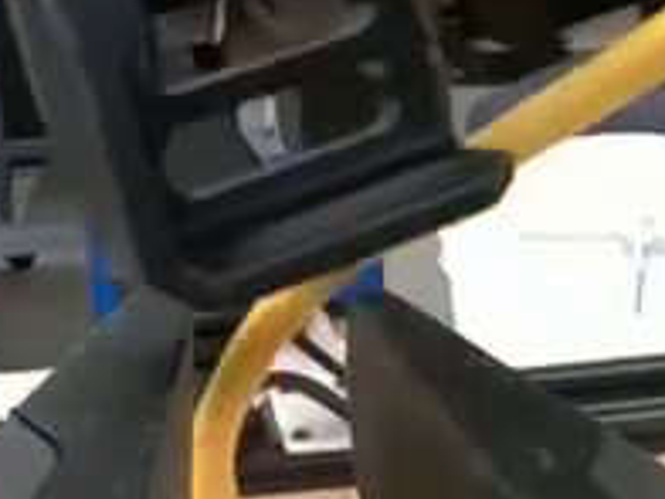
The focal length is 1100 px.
Which sits in front relative to the camera, point (117, 334) or point (49, 259)? -> Point (117, 334).
From the viewpoint of this shot, is point (262, 191) under 0.21m away? -> Yes.
Which object lies further away from the lens, point (262, 290) or point (497, 28)? -> Point (497, 28).
If I'm looking through this camera, how far away is point (368, 123)? Give it in meters. -> Approx. 0.091m.
point (174, 347) further than 0.06m from cam -> Yes.
dist point (174, 347) to point (368, 123)? Give it in meters. -> Approx. 0.024m.
